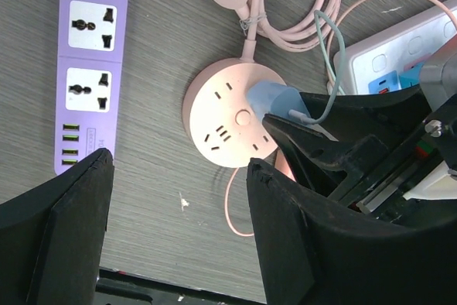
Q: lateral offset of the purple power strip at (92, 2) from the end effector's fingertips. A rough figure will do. Left by 7 cm.
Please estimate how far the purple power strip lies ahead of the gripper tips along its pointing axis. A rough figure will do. Roughly 14 cm.
